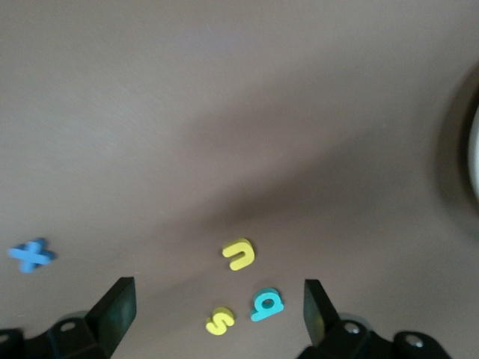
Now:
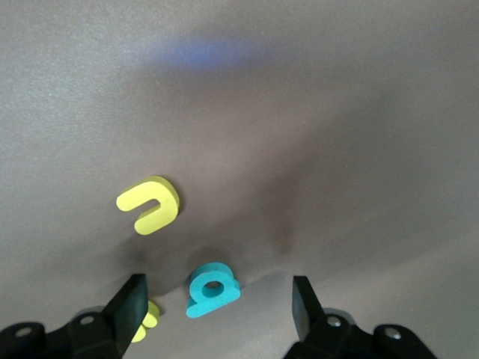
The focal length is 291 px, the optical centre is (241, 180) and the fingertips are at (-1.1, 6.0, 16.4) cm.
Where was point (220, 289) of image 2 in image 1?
[272, 303]
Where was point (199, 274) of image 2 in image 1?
[260, 294]
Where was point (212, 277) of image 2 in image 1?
[268, 296]
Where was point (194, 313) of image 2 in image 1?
[256, 318]
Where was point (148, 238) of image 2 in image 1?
[234, 272]
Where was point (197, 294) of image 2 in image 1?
[258, 306]
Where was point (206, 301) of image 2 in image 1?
[264, 311]
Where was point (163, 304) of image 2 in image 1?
[237, 311]
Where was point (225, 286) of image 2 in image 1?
[275, 301]
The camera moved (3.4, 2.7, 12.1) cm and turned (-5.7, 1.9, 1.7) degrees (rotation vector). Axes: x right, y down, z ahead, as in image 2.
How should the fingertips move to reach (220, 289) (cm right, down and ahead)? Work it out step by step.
In image 1: (272, 303)
Lens distortion: small
With the camera's turn undone = (272, 303) rotated by (5.7, -1.9, -1.7) degrees = (264, 269)
Parallax in x = 264 − 220 = 44 px
Pixels from centre = 264 − 241 = 23 px
Depth = (focal length × move right − pixels from centre × move ahead) ÷ parallax = (291 × 3.4 − 23 × 12.1) ÷ 44 = (989.4 − 278.3) ÷ 44 = 711.1 ÷ 44 = 16.2 cm
Right of the camera = (x − centre x) × depth ÷ focal length = (220 − 241) × 16.2 ÷ 291 = -1.2 cm
Down from the camera = (y − centre y) × depth ÷ focal length = (289 − 180) × 16.2 ÷ 291 = 6.1 cm
Offset = (right, down, depth) − fingertips = (-1.2, 6.1, 16.2) − (-1.1, 6.0, 16.4) = (-0.1, 0.1, -0.2) cm
Between the fingers? yes
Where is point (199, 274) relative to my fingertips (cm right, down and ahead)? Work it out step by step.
In image 1: (260, 294)
Lens distortion: small
With the camera's turn undone = (260, 294) rotated by (5.7, -1.9, -1.7) degrees = (253, 261)
Parallax in x = 253 − 199 = 54 px
Pixels from centre = 253 − 241 = 12 px
Depth = (focal length × move right − pixels from centre × move ahead) ÷ parallax = (291 × 3.4 − 12 × 12.1) ÷ 54 = (989.4 − 145.2) ÷ 54 = 844.2 ÷ 54 = 15.6 cm
Right of the camera = (x − centre x) × depth ÷ focal length = (199 − 241) × 15.6 ÷ 291 = -2.3 cm
Down from the camera = (y − centre y) × depth ÷ focal length = (274 − 180) × 15.6 ÷ 291 = 5.0 cm
Offset = (right, down, depth) − fingertips = (-2.3, 5.0, 15.6) − (-1.1, 6.0, 16.4) = (-1.2, -1.0, -0.8) cm
Between the fingers? maybe
